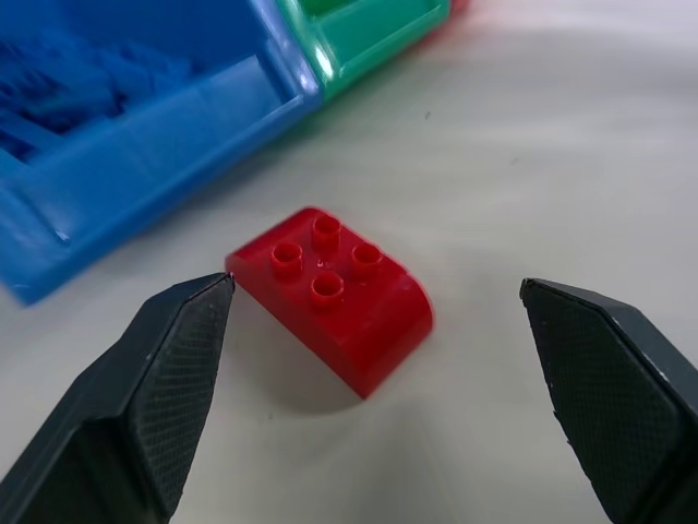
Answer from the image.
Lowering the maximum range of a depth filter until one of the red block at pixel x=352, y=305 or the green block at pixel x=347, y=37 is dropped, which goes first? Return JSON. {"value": "the green block"}
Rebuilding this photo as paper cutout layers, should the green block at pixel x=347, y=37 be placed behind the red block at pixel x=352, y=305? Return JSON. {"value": "yes"}
